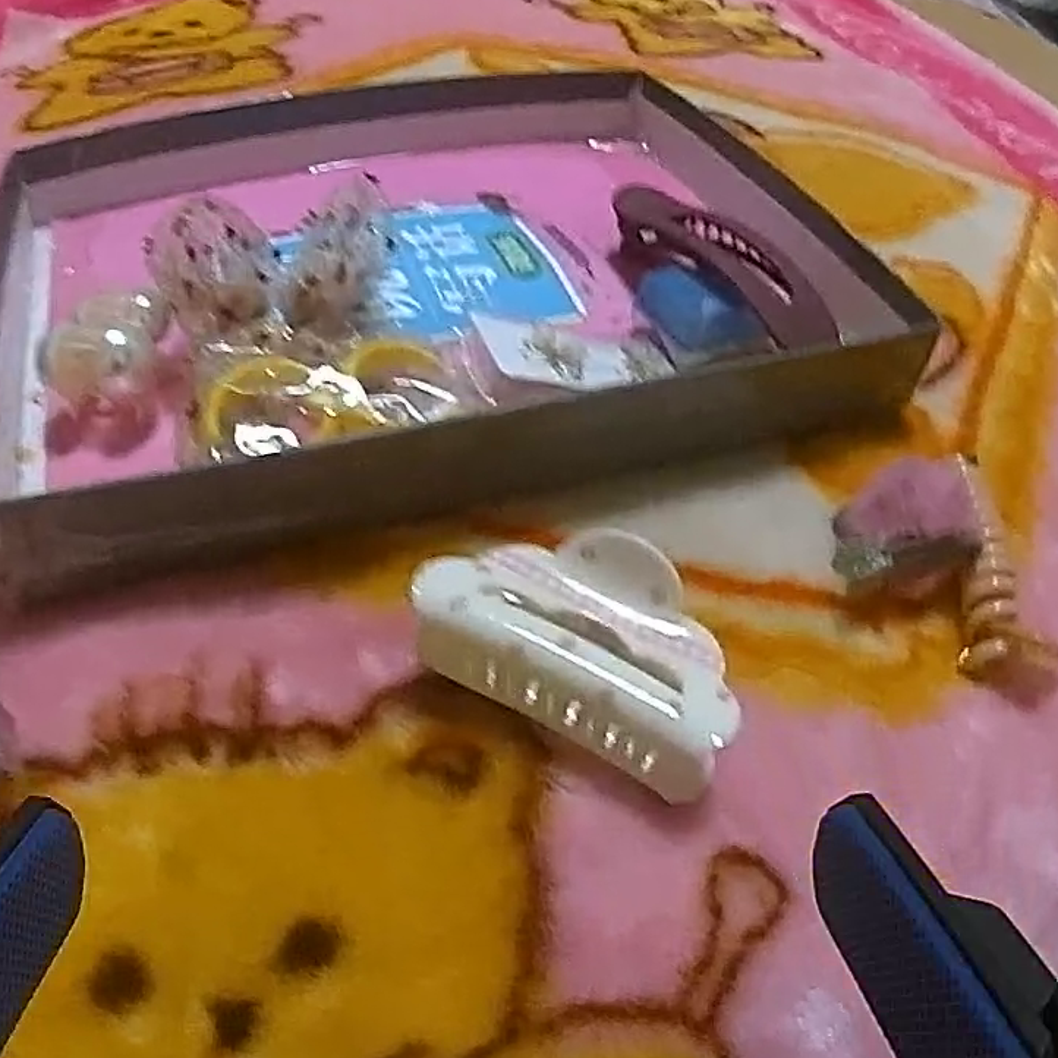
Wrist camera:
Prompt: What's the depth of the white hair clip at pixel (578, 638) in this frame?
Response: ~19.0 cm

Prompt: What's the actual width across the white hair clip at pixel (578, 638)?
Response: ~4.7 cm

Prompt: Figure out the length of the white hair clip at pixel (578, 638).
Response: ~7.2 cm

